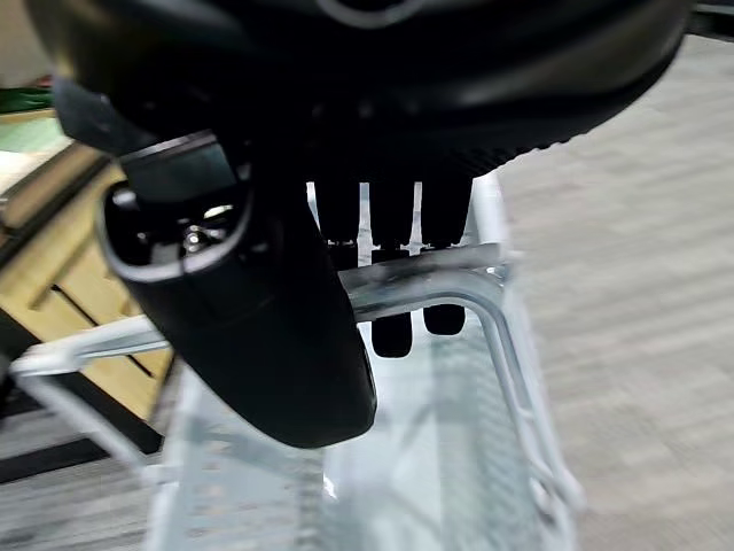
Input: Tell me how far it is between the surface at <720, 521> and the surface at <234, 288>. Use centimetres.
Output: Straight line: 87.8 cm.
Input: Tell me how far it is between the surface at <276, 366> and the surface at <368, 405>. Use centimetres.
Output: Straight line: 3.3 cm.
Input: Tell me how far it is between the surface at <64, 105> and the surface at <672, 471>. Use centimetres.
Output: Straight line: 90.8 cm.
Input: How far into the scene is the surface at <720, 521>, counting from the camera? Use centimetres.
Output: Close to 55.3 cm.
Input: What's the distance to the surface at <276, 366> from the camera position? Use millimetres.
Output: Looks like 70 mm.
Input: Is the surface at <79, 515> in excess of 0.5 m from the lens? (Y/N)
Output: Y
